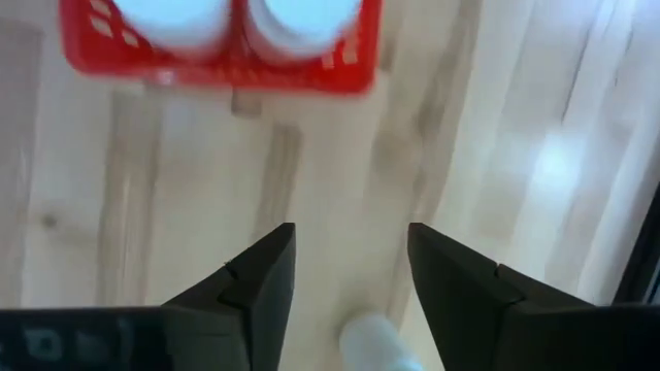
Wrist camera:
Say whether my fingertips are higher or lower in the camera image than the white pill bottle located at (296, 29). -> Lower.
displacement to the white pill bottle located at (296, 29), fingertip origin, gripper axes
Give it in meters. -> Left: 0.021 meters, up: 0.065 meters and forward: 0.029 meters.
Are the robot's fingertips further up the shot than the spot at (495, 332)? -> Yes.
